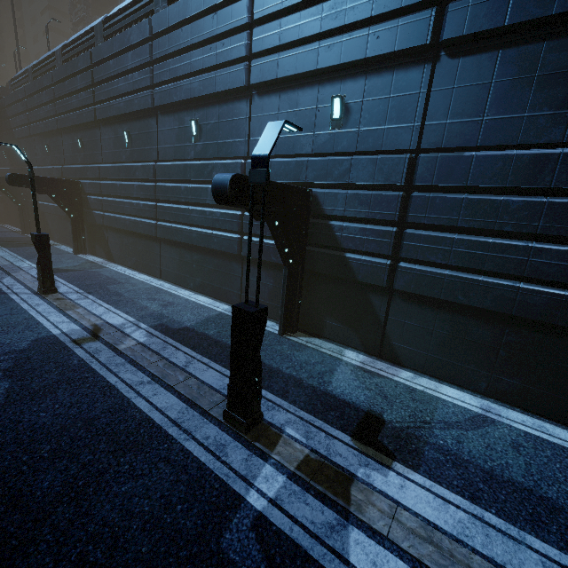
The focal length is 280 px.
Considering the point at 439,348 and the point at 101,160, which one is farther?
the point at 101,160

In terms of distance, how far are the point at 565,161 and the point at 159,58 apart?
15.0 metres

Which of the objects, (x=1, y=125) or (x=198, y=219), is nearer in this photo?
(x=198, y=219)

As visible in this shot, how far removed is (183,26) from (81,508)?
51.2ft

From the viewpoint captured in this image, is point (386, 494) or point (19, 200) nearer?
point (386, 494)

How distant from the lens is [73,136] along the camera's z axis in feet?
62.5

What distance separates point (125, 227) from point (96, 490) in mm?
15182

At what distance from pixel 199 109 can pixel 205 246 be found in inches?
222

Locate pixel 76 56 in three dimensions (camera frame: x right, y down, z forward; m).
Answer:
(-13.01, -14.29, 17.83)

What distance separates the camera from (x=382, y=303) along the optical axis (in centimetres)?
856

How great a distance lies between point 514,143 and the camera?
20.6ft

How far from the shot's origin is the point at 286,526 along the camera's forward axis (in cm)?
394

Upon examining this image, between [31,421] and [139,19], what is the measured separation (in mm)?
17608

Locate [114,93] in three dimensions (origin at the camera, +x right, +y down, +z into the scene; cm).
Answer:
(-897, -1004, 1498)

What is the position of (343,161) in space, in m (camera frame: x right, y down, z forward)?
(1.77, -3.60, 8.38)

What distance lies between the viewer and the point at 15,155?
88.2 feet

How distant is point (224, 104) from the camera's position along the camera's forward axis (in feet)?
35.9

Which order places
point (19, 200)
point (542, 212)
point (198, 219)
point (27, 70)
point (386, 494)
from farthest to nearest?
point (19, 200) > point (27, 70) > point (198, 219) > point (542, 212) > point (386, 494)

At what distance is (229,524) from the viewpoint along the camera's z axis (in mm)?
3914

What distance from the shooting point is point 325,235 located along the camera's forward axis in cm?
909

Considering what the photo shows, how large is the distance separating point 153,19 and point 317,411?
16.7 metres

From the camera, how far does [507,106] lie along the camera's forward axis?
6.27m

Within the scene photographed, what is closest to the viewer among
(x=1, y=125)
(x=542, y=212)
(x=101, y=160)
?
(x=542, y=212)
